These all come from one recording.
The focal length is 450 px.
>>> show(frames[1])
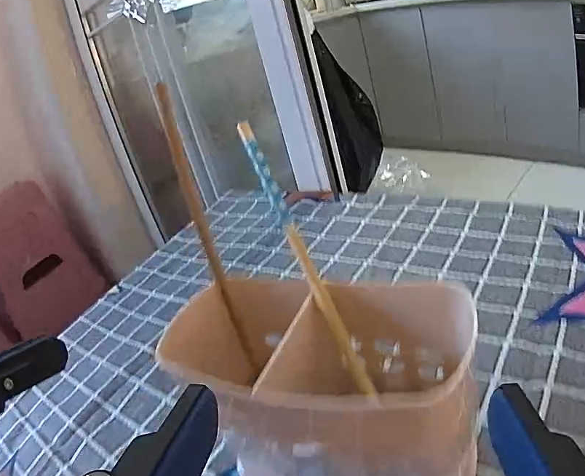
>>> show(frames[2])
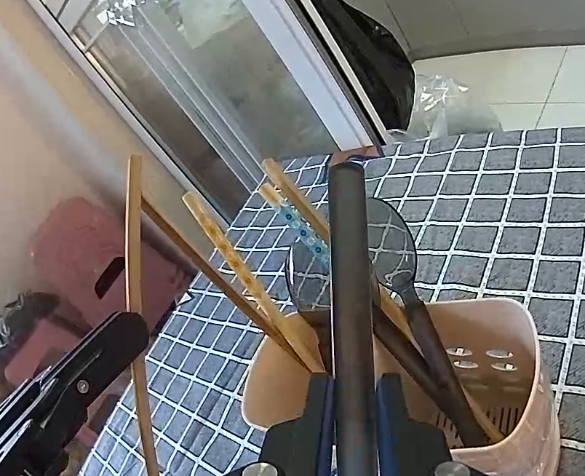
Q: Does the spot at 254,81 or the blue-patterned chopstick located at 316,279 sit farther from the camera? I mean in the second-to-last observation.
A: spot at 254,81
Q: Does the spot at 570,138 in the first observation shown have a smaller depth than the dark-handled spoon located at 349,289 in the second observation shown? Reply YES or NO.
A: NO
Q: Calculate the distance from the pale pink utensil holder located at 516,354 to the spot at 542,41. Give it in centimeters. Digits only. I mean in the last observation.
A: 191
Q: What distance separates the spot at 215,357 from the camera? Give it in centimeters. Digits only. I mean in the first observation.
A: 26
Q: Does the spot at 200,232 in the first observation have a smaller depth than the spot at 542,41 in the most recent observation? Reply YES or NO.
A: YES
